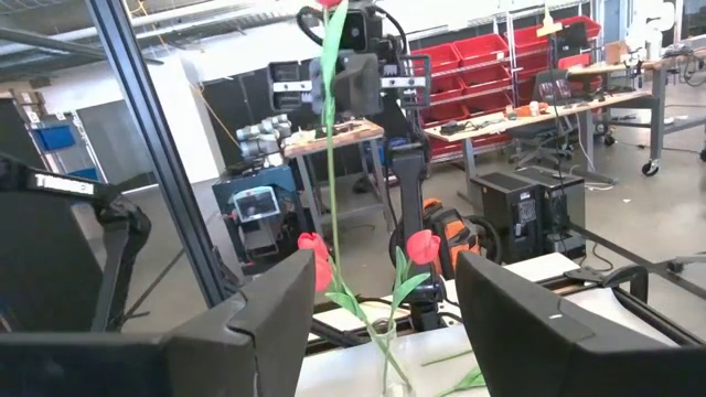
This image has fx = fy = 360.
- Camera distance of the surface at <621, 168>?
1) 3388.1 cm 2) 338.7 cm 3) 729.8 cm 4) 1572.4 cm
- 2)
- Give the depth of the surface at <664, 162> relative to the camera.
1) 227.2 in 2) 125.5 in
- 2)
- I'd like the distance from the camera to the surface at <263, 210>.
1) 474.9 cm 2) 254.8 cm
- 2)
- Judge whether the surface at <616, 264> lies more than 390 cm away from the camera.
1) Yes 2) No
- 2)
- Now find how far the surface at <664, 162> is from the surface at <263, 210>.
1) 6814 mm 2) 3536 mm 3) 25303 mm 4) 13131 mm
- 2)
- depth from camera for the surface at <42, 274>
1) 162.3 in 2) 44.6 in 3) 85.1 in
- 3)
